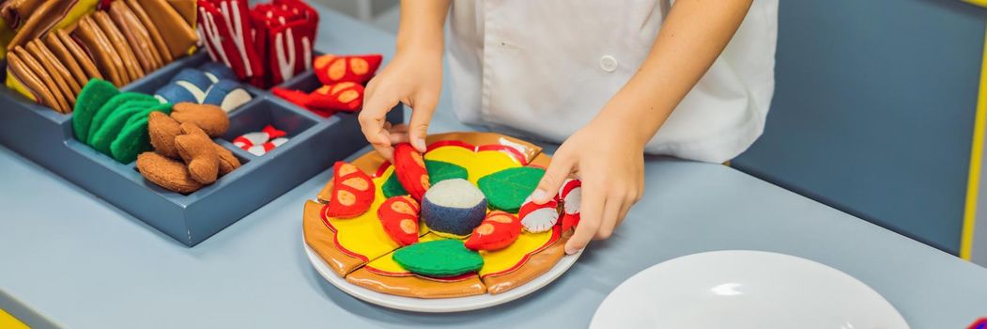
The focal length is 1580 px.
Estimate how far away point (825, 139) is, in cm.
192.4
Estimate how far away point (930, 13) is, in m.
1.750
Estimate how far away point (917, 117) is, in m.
1.829
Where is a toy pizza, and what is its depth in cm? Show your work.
Position in the image: (441, 217)
Edges: (303, 227), (578, 208)
Apparent span = sqrt((578 - 303)^2 + (227 - 208)^2) = 276 px
Actual span ≈ 24.7 cm
Depth = focal length * actual span / apparent span = 1580 * 24.7 / 276 = 141.4 cm
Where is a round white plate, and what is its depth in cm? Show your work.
Position in the image: (439, 303)
Edges: (312, 265), (561, 274)
Apparent span = sqrt((561 - 312)^2 + (274 - 265)^2) = 249 px
Actual span ≈ 21.3 cm
Depth = focal length * actual span / apparent span = 1580 * 21.3 / 249 = 135.2 cm
